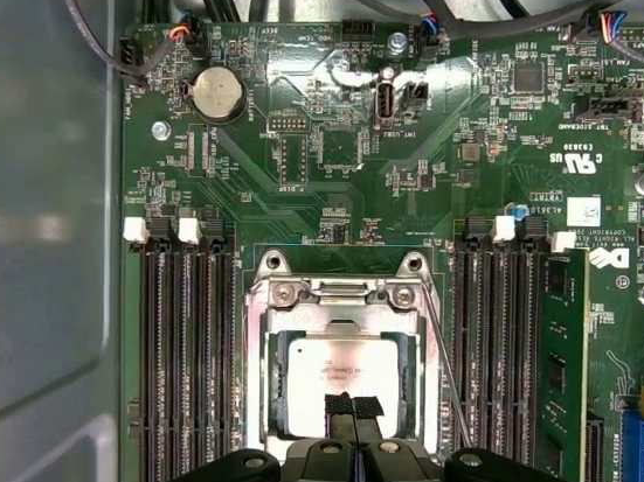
the point at (600, 28)/the point at (12, 348) farther from lens: the point at (600, 28)
the point at (445, 219) distance to camera: 18 cm
camera-to-point at (224, 438) distance: 19 cm
camera range to the point at (468, 326): 18 cm
the point at (247, 246) distance to camera: 19 cm
